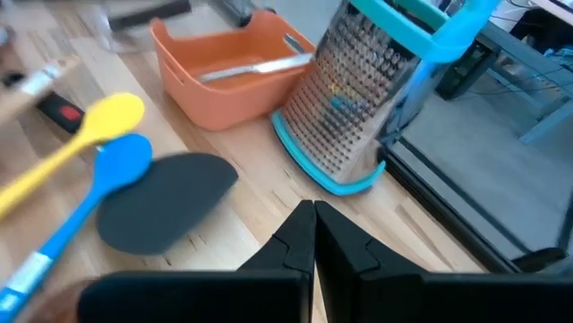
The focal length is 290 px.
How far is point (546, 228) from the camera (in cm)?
185.9
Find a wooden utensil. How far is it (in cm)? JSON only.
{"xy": [22, 97], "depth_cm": 28.4}
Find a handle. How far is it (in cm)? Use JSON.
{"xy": [22, 283], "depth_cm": 21.2}
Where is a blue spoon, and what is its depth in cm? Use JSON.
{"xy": [124, 156], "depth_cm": 28.9}
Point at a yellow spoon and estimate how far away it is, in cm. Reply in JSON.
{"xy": [114, 115], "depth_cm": 30.0}
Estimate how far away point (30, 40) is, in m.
0.372
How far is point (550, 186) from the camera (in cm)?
217.2
